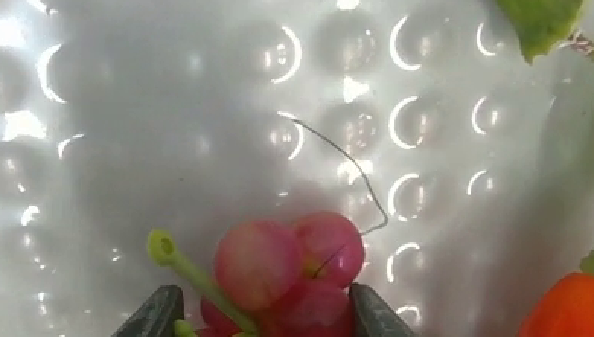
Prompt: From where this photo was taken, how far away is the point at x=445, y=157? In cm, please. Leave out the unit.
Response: 15.6

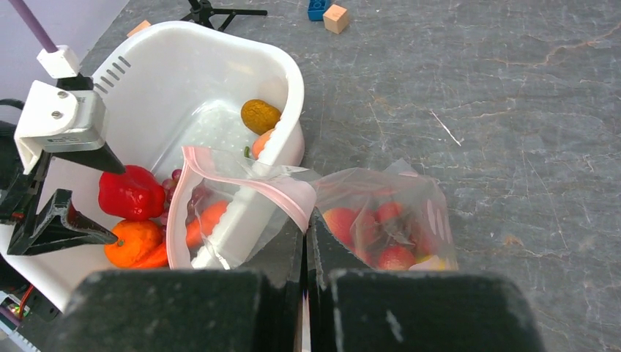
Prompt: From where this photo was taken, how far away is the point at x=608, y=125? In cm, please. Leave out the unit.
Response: 39.6

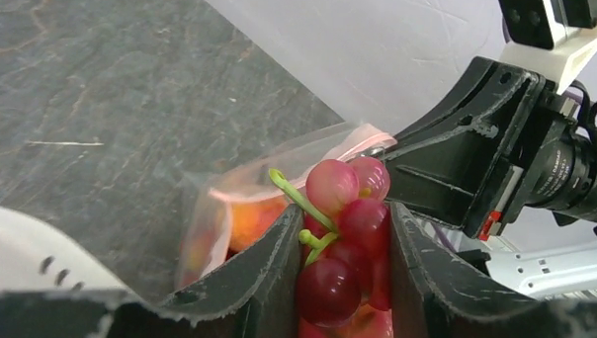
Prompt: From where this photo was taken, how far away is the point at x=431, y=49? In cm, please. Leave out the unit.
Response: 65.5

